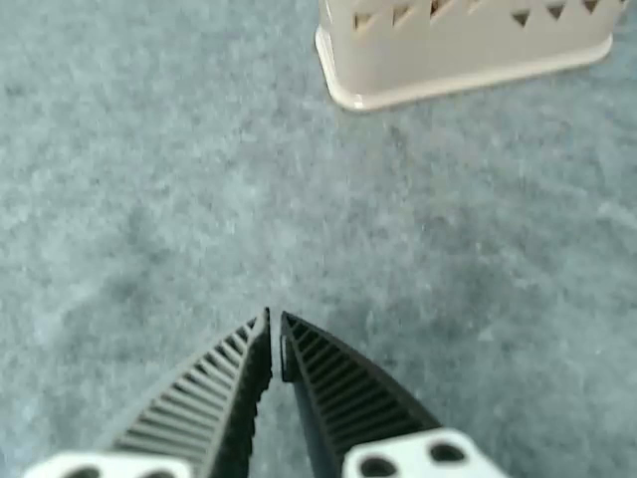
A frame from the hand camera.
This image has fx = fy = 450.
Depth check: is the spot at (x=572, y=221) in front of the spot at (x=289, y=38) from the camera's point of view? Answer yes or no. -> Yes
Depth of the spot at (x=532, y=317) from the viewer? Round it. -> 17 centimetres
Measure the straight-line distance from the spot at (x=420, y=154) to the spot at (x=572, y=221). Round it. -> 7 centimetres
How much extra distance from the camera does the spot at (x=614, y=42) have compared with the spot at (x=83, y=409)? Round it. -> 6 centimetres
Work out how far the spot at (x=420, y=154) is from the camera's viewpoint. Round it. -> 21 centimetres
Please compute the straight-line distance between the spot at (x=532, y=317) and the spot at (x=614, y=42). Round it. -> 16 centimetres
distance the spot at (x=366, y=342) and the spot at (x=83, y=409)
Round it. -> 11 centimetres
What's the z-distance of the spot at (x=366, y=342) from the camera? Round it. -> 17 centimetres
